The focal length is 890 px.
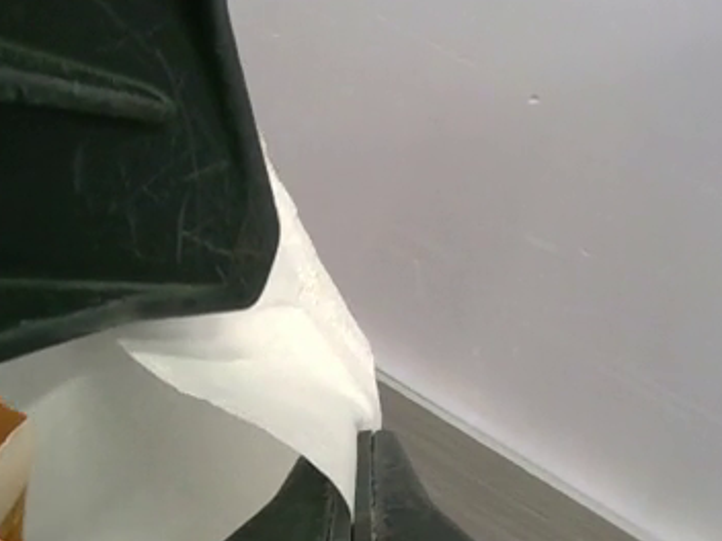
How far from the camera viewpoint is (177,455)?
155 millimetres

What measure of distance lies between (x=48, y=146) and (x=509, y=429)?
2.042 feet

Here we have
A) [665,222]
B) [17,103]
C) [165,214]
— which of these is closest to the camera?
[17,103]

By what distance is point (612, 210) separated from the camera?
59.7 centimetres

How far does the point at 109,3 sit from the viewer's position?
0.279 feet

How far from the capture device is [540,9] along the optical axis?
0.579m

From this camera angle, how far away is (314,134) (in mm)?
676

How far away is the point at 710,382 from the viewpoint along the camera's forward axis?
602 millimetres

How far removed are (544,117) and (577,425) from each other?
0.746 feet

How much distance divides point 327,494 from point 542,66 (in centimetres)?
52.2

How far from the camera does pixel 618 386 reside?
0.632 meters

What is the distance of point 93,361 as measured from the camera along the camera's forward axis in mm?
164

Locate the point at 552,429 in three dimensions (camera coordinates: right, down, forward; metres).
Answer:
(0.146, 0.121, 0.664)

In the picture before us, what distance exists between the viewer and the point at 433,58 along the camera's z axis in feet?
2.031

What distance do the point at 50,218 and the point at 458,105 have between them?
0.554 meters

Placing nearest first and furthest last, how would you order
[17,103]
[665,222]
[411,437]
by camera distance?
1. [17,103]
2. [665,222]
3. [411,437]

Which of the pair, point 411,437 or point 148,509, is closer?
point 148,509

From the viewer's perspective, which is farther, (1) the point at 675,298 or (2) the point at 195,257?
(1) the point at 675,298

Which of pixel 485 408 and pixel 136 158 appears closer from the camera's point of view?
pixel 136 158

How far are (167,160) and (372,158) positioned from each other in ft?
1.864

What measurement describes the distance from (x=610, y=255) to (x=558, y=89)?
11.6 centimetres

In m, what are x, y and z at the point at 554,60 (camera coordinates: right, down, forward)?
(0.126, -0.135, 0.585)

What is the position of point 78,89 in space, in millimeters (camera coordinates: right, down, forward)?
(-26, -17, 85)
